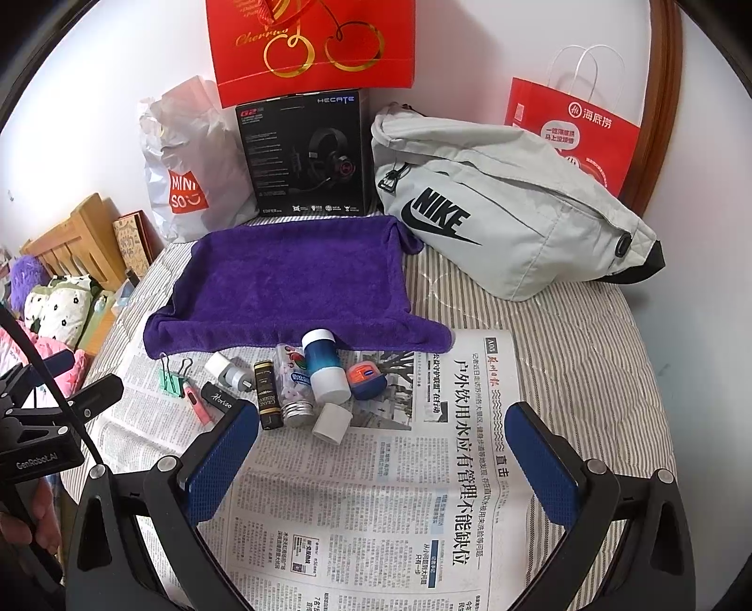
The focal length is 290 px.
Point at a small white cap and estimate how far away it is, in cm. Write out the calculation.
Pixel: (332, 423)
Edges: (319, 417), (346, 430)
Size in the image = sqrt((346 - 319)**2 + (430 - 417)**2) = 30 px
Physical size ~ 2.6 cm
Distance from the camera = focal length * physical size / size in the image = 290 * 2.6 / 30 = 25.1 cm
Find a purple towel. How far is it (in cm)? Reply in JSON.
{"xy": [259, 285], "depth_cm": 37.9}
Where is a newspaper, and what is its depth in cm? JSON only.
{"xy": [405, 516], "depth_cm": 20.2}
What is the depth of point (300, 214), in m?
0.496
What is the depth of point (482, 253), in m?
0.334
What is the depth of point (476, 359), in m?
0.298
